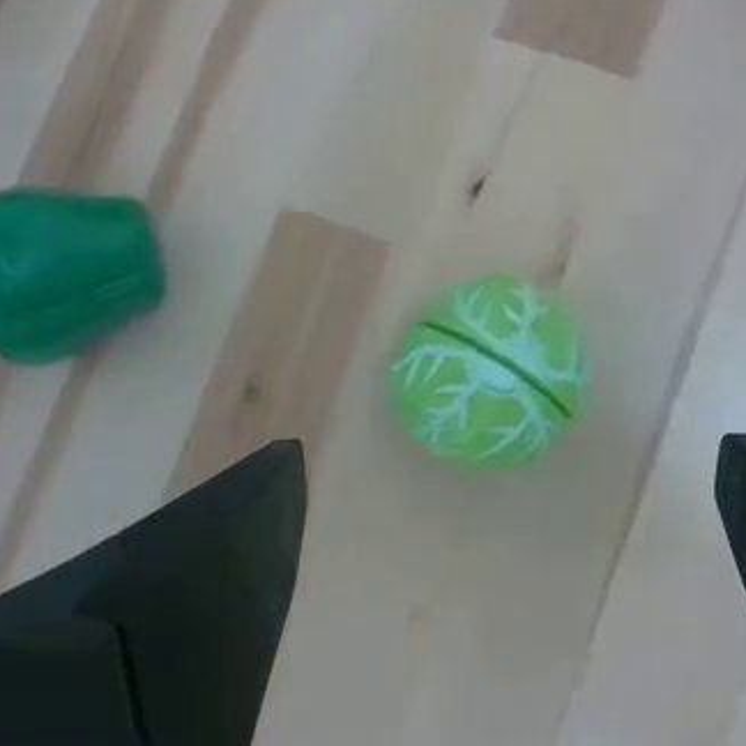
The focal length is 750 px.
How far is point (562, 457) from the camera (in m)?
0.22
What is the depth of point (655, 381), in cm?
21.7
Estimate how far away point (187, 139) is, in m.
0.24
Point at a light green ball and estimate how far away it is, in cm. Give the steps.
Location: (486, 369)
Endpoints: (404, 334), (577, 410)
Size in pixels = √((577 - 404)² + (410 - 334)²) = 189 px
Physical size ≈ 4.7 cm
Distance from the camera = focal length × physical size / size in pixels = 750 × 4.7 / 189 = 18.7 cm
